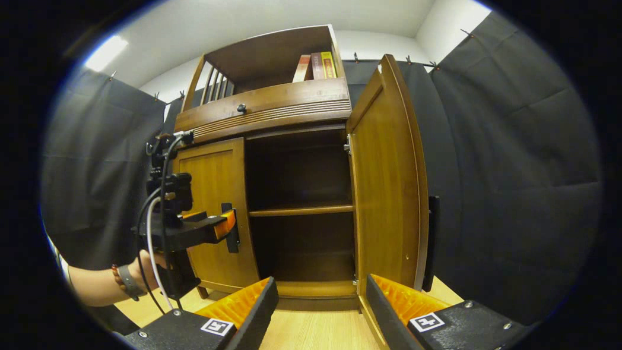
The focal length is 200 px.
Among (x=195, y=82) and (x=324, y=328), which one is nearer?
(x=324, y=328)

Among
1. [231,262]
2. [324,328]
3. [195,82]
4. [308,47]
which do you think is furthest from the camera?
[308,47]

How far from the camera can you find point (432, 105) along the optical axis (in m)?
0.933

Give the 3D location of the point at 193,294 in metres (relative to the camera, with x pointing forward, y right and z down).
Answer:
(0.534, -0.509, 0.555)

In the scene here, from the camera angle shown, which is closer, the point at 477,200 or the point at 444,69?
the point at 477,200

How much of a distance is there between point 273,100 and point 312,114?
127 millimetres

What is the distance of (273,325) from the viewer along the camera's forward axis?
0.386 meters

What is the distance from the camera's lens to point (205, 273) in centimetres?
49.8

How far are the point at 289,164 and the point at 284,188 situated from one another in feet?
0.412

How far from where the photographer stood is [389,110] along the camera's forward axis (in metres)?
0.206

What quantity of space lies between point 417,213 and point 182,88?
1.875 meters

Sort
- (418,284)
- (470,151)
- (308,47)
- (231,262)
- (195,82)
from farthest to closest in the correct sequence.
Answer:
(470,151)
(308,47)
(195,82)
(231,262)
(418,284)

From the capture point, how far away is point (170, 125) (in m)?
1.184

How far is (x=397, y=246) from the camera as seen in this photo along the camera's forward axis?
0.198 metres

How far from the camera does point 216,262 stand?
48.9 cm

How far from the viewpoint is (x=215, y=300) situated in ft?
1.692

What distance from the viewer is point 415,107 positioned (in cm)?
95.3

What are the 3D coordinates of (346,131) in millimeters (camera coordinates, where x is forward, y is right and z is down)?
(465, 88, -127)

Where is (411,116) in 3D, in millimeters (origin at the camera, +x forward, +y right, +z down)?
(166, 100, -69)

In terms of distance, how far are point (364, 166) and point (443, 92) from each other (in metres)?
1.129

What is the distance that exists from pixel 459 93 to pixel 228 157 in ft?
4.261

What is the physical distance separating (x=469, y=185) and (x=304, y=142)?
0.952 meters

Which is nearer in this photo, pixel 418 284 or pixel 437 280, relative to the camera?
pixel 418 284
